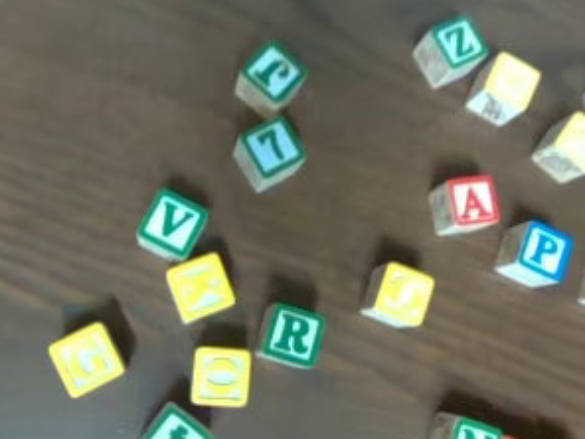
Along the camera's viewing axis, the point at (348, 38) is 0.43 m out.
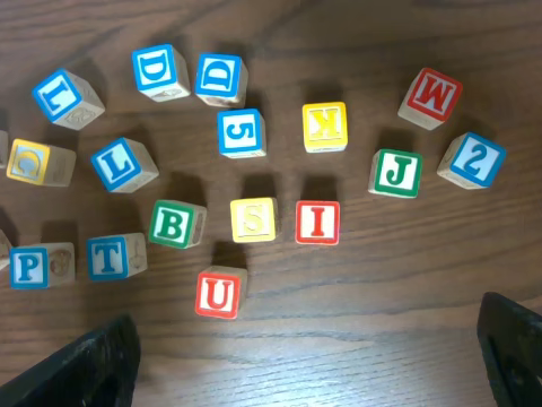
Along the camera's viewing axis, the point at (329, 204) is 0.25 m out.
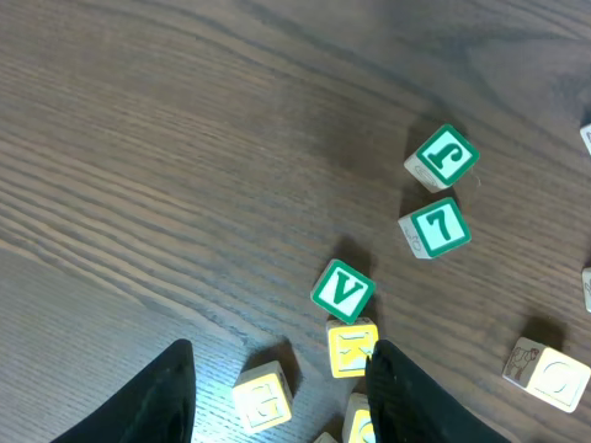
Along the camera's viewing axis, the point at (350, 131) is 0.29 m out.
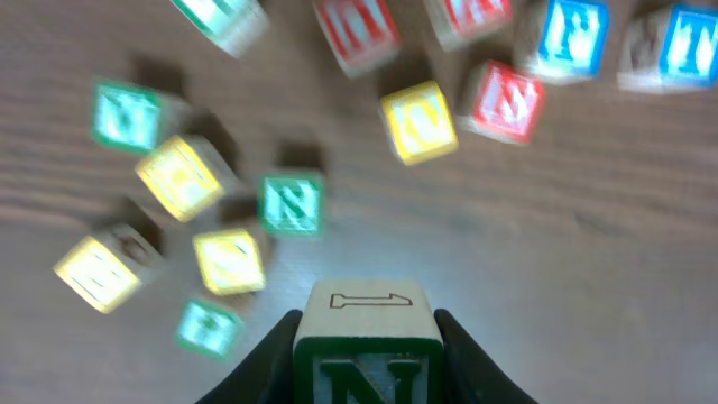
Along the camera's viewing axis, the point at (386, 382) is 0.07 m out.
